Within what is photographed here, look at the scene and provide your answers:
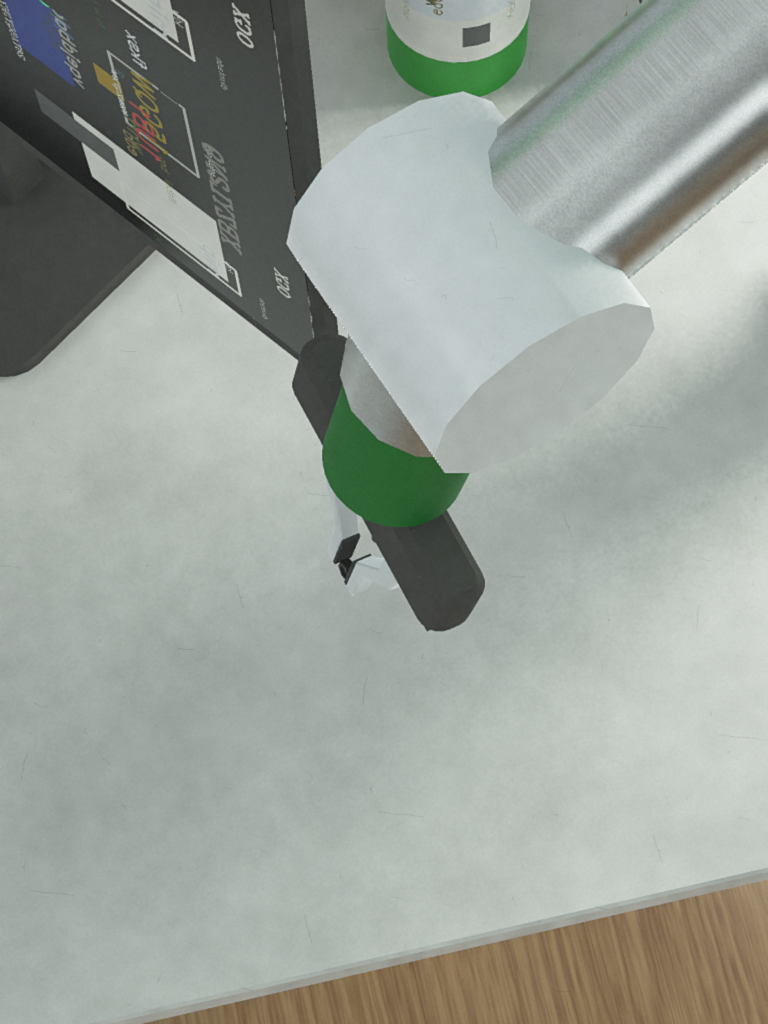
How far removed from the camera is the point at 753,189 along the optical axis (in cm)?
114.5

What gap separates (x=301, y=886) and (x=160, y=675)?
0.462 feet

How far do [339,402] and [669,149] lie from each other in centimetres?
18.9

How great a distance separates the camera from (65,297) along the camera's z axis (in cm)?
111.8

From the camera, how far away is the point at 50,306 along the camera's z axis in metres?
1.12

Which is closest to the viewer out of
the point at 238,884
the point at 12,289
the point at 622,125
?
the point at 622,125

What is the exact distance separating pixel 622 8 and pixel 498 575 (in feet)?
1.28

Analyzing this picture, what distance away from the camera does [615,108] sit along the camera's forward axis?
63.5 centimetres

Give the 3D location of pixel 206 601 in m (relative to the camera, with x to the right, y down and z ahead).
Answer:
(-0.099, 0.050, 1.055)

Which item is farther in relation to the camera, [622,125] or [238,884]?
[238,884]

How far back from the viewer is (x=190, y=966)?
0.98 meters

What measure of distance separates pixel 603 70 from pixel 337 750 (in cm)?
48.2

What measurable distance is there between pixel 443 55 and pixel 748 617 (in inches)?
14.99

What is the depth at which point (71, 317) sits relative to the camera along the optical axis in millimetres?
1113

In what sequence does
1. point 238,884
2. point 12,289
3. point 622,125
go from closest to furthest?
point 622,125 → point 238,884 → point 12,289

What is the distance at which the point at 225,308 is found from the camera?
1.12m

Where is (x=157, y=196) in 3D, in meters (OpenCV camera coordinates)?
(-0.110, -0.153, 0.916)

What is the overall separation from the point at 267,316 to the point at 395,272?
301mm

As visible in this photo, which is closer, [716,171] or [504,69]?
[716,171]

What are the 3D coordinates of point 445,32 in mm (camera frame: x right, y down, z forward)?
(36, -282, 1110)

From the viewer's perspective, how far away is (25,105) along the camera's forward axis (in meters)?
0.95

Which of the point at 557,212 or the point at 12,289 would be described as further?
the point at 12,289

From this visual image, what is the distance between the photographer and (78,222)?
1136mm
